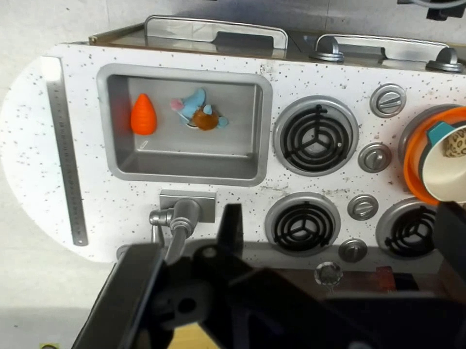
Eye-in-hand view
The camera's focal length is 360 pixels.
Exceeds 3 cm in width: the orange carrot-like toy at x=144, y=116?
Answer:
yes
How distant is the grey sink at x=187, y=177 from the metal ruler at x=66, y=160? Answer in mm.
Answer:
approx. 203 mm
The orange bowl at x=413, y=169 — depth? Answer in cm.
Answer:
approx. 52.9 cm
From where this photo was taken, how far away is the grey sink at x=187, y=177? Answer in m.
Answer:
approx. 0.610 m
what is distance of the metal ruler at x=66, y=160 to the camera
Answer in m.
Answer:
approx. 0.601 m
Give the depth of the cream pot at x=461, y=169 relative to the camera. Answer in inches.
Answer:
approx. 21.9 in
